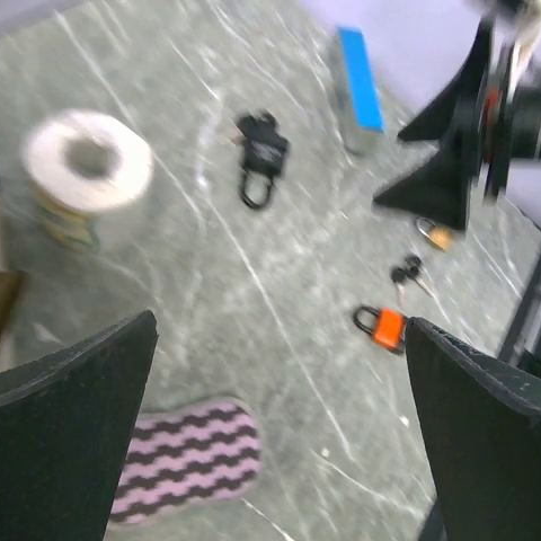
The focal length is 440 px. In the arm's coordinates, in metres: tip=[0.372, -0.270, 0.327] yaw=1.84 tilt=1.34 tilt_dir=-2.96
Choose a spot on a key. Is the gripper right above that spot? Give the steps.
Key: at (400, 276)
Spot straight below the gripper: (174, 422)
Error right in the picture ≈ 0.264 m
Error up in the picture ≈ 0.197 m
Picture right, in the arm's axes = (cos(yaw), sin(yaw)) = (cos(1.84), sin(1.84)) = (-0.266, 0.964)
Picture up, in the arm's axes = (-sin(yaw), cos(yaw)) = (-0.964, -0.266)
Move = error right × picture right + error up × picture up = 0.264 × (-0.266, 0.964) + 0.197 × (-0.964, -0.266) = (-0.260, 0.202) m
Goal = tip + move = (0.372, -0.270) + (-0.260, 0.202) = (0.112, -0.068) m
Distance to move = √((-0.260)² + 0.202²) = 0.329 m
Lined up (within 0.02 m)? 0.329 ≥ 0.02, so no
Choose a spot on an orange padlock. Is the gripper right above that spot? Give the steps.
Orange padlock: at (387, 331)
Spot straight below the gripper: (174, 422)
Error right in the picture ≈ 0.228 m
Error up in the picture ≈ 0.113 m
Picture right, in the arm's axes = (cos(yaw), sin(yaw)) = (cos(1.84), sin(1.84)) = (-0.266, 0.964)
Picture up, in the arm's axes = (-sin(yaw), cos(yaw)) = (-0.964, -0.266)
Move = error right × picture right + error up × picture up = 0.228 × (-0.266, 0.964) + 0.113 × (-0.964, -0.266) = (-0.170, 0.190) m
Goal = tip + move = (0.372, -0.270) + (-0.170, 0.190) = (0.202, -0.080) m
Distance to move = √((-0.170)² + 0.190²) = 0.255 m
Lined up (within 0.02 m)? 0.255 ≥ 0.02, so no
